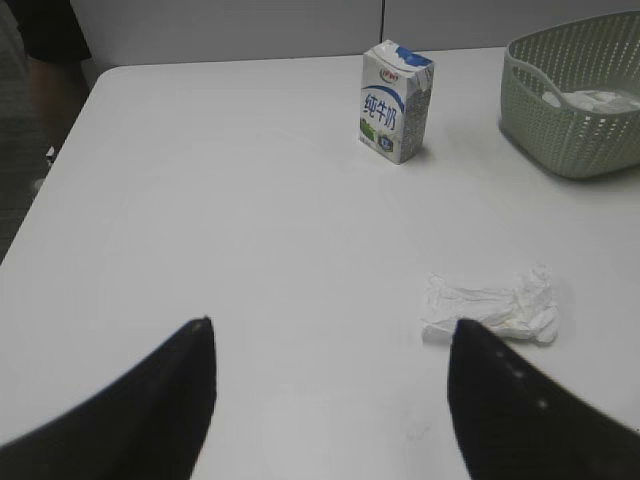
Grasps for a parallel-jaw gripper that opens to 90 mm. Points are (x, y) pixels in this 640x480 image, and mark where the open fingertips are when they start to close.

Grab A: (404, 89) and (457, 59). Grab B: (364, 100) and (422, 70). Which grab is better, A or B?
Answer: B

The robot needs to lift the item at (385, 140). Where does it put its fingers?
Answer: [[354, 75], [437, 96]]

